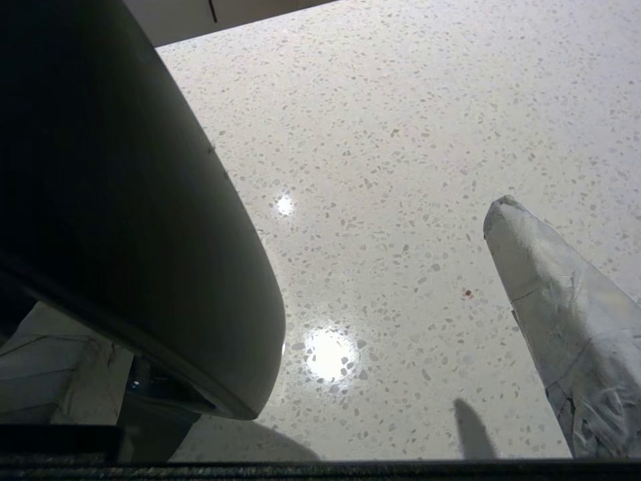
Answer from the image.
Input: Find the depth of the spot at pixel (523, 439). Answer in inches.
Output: 7.5 in.
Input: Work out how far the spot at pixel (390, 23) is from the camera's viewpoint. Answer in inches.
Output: 13.5 in.
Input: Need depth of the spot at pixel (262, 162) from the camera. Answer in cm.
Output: 28.4 cm.
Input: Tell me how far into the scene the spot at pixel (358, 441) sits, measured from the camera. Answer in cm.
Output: 19.4 cm.
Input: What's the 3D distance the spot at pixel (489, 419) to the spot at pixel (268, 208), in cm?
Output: 16.1 cm.
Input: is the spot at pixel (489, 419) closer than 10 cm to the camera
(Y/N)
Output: N.
